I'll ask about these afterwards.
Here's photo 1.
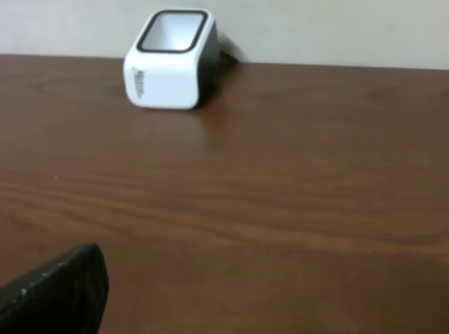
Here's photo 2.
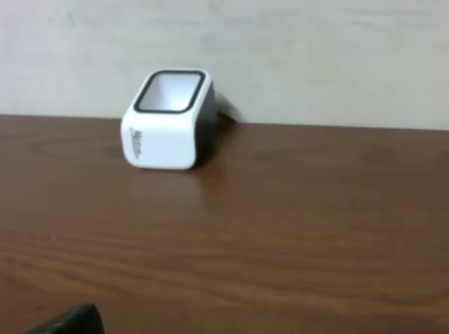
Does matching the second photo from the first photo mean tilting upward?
Yes
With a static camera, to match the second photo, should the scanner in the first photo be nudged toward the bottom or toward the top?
Toward the bottom
